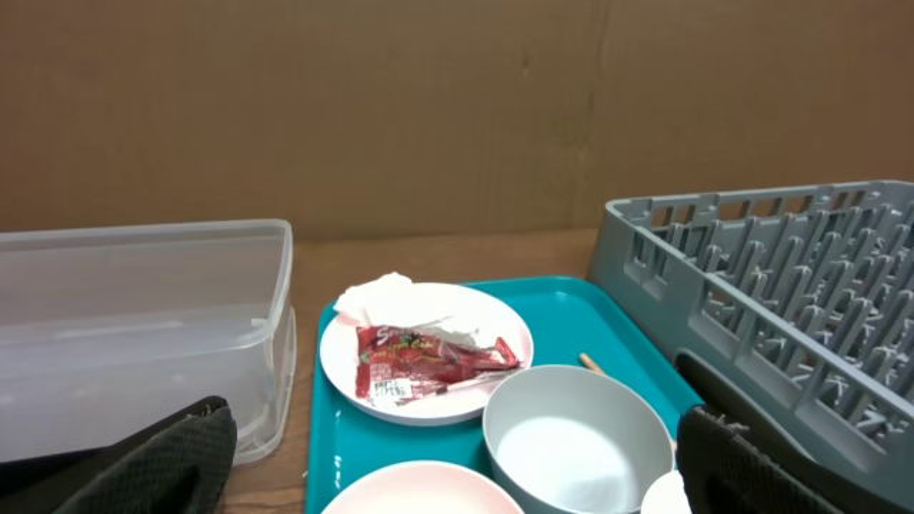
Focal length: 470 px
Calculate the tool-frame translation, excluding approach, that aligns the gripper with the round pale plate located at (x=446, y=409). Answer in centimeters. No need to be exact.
left 1 cm, down 19 cm
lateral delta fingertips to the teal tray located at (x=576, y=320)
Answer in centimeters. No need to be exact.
right 12 cm
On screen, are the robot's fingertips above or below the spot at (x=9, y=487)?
above
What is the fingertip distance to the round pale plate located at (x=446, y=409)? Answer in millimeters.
about 283 mm
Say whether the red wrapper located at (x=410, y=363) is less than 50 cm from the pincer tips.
yep
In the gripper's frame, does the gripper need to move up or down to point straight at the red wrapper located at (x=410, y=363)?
down
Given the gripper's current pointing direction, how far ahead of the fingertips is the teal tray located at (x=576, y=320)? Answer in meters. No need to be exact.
about 0.34 m
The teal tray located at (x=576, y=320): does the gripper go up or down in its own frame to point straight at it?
down
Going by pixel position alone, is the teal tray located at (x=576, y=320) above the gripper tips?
yep
